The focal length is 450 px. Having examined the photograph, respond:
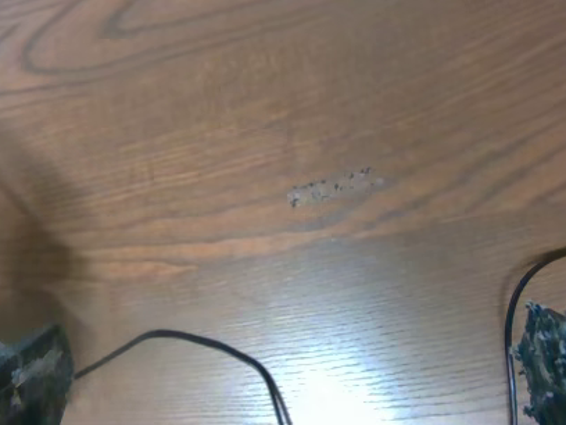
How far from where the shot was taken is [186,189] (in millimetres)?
418

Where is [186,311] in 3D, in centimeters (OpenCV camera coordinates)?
(-9.0, 9.2, 42.3)

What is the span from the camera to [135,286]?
43.7cm

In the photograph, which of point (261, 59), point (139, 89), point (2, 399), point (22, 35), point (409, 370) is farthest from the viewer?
point (22, 35)

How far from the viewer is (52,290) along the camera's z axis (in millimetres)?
465

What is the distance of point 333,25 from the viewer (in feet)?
1.231

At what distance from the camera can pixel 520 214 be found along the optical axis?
341 mm

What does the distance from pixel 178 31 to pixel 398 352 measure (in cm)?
34.5

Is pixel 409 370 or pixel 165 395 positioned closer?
pixel 409 370

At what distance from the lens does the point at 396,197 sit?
0.366 m

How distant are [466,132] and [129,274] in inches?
12.96

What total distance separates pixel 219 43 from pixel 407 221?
228 millimetres

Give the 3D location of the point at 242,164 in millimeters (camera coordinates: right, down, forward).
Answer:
(-37, -43, 402)

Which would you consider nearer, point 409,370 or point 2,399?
point 2,399

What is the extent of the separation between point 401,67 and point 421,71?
0.62 inches

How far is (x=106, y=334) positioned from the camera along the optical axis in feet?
1.471

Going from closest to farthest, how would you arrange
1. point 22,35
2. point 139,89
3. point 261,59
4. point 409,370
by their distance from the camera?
point 409,370 → point 261,59 → point 139,89 → point 22,35

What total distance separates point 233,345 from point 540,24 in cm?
36.2

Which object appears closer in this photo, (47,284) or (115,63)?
(115,63)

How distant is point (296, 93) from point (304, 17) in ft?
0.216

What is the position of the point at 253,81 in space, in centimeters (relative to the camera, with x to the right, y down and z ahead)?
(-2.7, -11.7, 39.7)

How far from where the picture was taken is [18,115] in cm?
47.0

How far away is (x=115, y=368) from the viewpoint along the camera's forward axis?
17.59 inches
